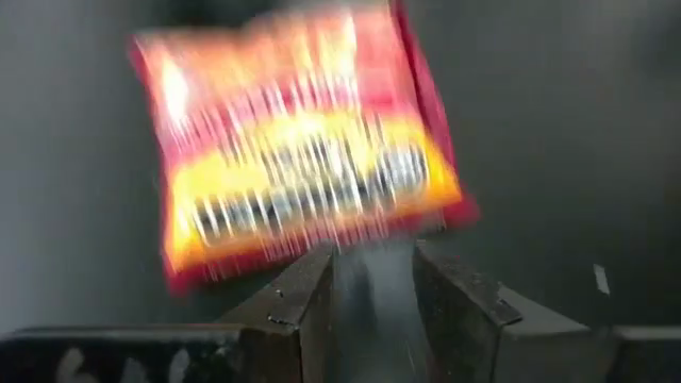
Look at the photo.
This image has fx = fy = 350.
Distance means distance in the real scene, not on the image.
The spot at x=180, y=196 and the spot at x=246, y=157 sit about 3.0 centimetres from each other.
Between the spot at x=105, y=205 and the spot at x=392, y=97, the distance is 15.0 centimetres.
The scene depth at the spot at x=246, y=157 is 14.2 centimetres.
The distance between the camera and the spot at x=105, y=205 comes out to 16.9 centimetres.
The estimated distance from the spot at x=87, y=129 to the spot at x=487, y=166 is 21.3 centimetres.
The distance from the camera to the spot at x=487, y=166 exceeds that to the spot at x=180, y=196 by 5.1 centimetres.
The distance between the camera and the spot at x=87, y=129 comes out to 17.8 centimetres.
